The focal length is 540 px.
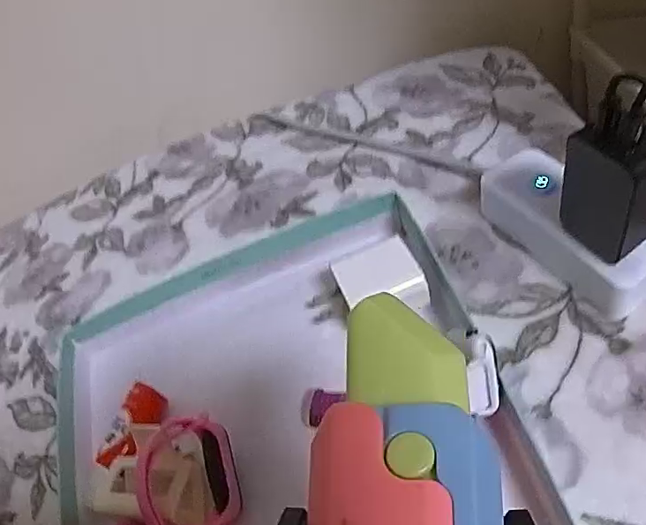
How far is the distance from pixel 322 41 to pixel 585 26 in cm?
25.5

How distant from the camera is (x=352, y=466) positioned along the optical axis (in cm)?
10.6

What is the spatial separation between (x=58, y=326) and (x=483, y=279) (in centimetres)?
30.4

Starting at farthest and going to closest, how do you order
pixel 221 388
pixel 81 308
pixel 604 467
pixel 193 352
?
1. pixel 81 308
2. pixel 193 352
3. pixel 221 388
4. pixel 604 467

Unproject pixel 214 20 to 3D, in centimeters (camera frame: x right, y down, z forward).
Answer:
(-10.0, -21.9, 44.9)

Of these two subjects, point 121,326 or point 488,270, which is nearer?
point 488,270

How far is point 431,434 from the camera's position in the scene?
109 millimetres

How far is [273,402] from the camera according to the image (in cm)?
28.1

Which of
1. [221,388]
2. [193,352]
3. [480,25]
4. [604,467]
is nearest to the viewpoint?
[604,467]

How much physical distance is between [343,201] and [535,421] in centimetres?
19.7

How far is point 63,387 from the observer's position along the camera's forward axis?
0.982 ft

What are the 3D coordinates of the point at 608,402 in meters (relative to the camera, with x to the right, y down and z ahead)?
(0.138, 0.064, 0.231)

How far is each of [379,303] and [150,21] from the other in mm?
414

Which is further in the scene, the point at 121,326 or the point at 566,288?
the point at 121,326

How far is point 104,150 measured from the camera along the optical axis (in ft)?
1.653

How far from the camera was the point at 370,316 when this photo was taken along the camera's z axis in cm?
13.7

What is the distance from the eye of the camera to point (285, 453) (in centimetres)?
25.9

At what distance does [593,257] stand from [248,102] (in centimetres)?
35.7

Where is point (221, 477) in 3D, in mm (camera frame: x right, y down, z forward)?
(-50, 99, 241)

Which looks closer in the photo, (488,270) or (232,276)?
(488,270)

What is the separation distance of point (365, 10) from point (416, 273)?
1.000ft

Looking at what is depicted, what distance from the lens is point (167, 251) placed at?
0.392m

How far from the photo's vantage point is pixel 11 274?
17.71 inches
